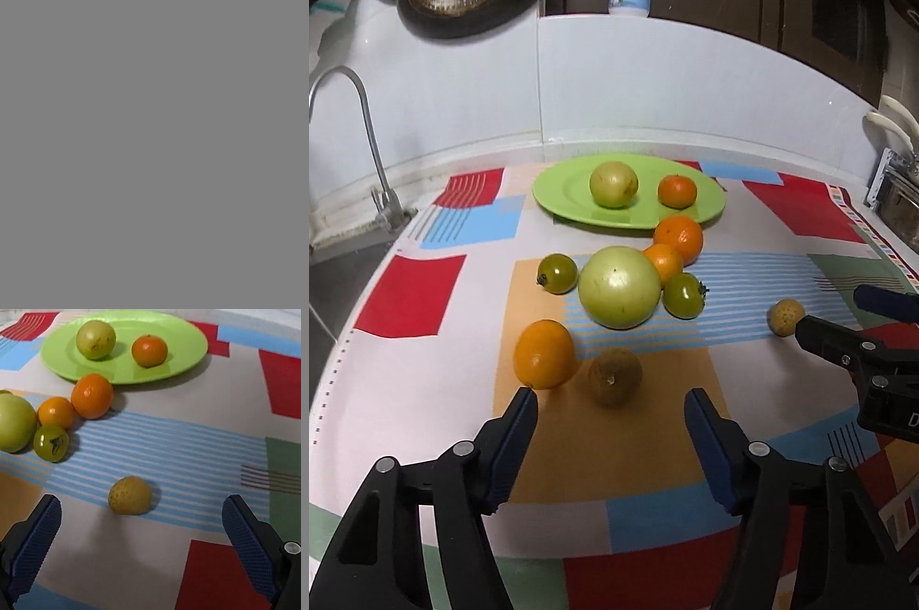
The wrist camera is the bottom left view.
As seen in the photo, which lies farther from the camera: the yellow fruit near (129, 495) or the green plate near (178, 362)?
the green plate
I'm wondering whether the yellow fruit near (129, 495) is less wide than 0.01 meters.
nope
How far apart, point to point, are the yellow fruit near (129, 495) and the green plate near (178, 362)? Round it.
~18 centimeters
